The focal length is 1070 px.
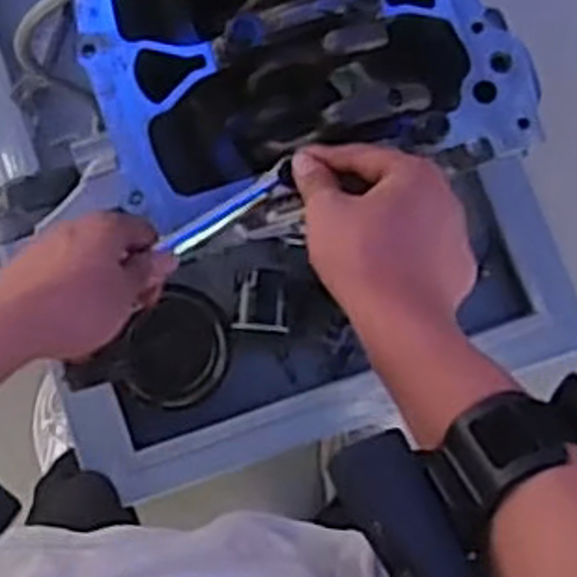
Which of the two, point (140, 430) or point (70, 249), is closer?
point (70, 249)

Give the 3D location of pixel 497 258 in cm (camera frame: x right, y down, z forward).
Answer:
(23.7, -3.8, 129.3)

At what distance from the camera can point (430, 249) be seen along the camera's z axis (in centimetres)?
53.5

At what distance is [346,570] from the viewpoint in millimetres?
554

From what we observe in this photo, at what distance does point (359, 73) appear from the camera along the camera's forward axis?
0.74 meters

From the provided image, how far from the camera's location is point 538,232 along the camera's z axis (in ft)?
4.16

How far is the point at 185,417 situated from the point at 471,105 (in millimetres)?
679

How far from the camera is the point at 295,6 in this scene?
2.004ft

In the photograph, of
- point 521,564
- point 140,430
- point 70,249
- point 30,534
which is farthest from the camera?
point 140,430

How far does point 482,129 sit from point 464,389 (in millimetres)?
227

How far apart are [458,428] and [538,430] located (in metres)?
0.03

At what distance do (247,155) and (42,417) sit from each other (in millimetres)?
744

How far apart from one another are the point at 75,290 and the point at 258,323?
74.6 centimetres

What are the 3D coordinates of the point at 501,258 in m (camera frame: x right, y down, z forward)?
(0.240, -0.038, 1.288)

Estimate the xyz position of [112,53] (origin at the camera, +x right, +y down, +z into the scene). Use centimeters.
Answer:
(-10.6, -14.3, 63.5)

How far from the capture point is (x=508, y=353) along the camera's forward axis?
1279 millimetres

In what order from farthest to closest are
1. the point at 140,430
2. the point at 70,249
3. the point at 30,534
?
the point at 140,430
the point at 30,534
the point at 70,249

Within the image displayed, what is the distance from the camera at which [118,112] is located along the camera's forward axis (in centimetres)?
63.4

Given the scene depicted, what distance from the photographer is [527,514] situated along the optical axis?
457 mm

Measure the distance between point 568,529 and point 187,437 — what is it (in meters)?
0.82

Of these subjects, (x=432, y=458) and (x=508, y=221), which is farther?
(x=508, y=221)

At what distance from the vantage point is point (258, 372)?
49.18 inches

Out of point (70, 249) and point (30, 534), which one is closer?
point (70, 249)
